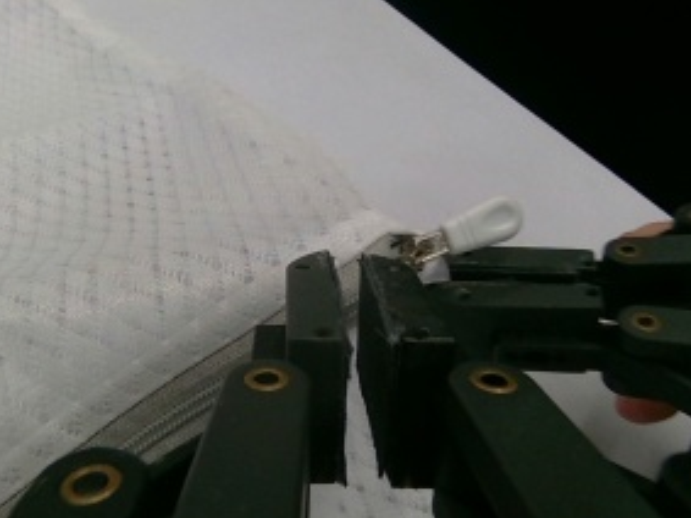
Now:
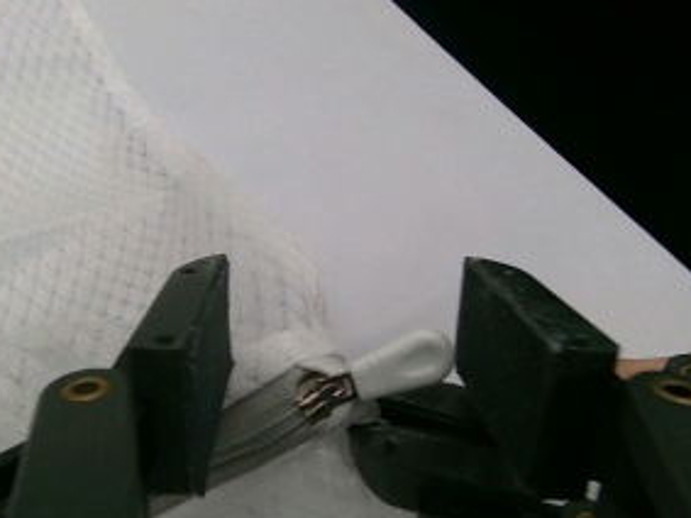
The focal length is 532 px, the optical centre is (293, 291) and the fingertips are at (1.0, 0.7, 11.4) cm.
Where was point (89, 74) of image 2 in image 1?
[42, 7]
